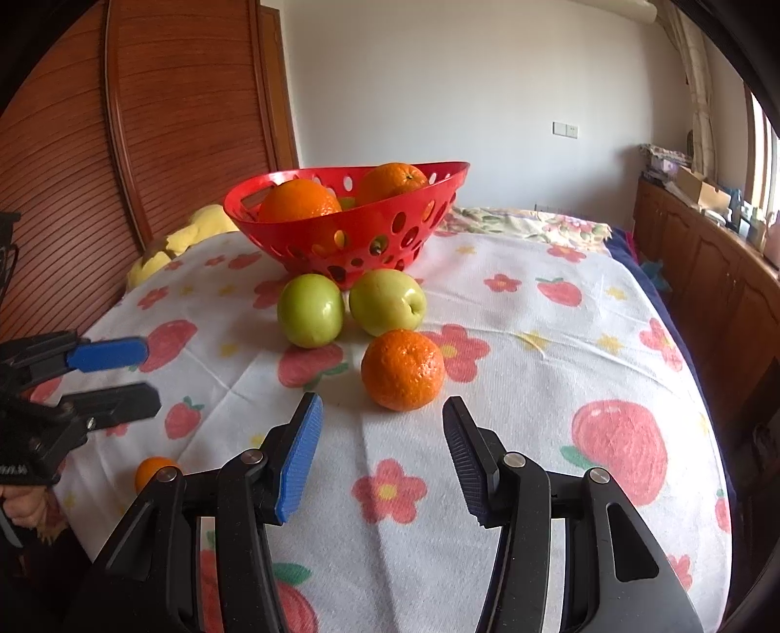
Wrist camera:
Need depth of the green apple seen at 310,308 from the camera.
Approx. 19.2cm.
To grasp the orange seen at 402,368, what opening width is needed?
Approx. 4.5cm.
What's the minimum gripper opening that fits around the green apple seen at 310,308?
Approx. 4.7cm.
If you stretched a string from the yellow plush toy seen at 209,220 straight to the red basket seen at 385,233, how long would it be?
Approx. 67.0cm.
